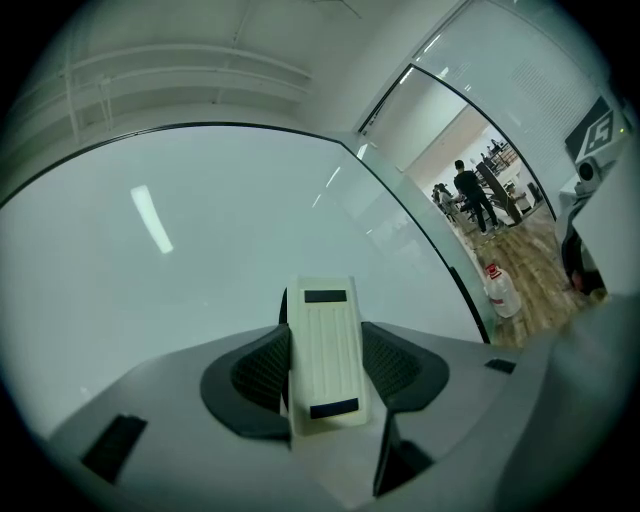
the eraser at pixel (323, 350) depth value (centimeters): 7.2
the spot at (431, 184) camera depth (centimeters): 275.8
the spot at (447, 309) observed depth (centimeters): 26.6
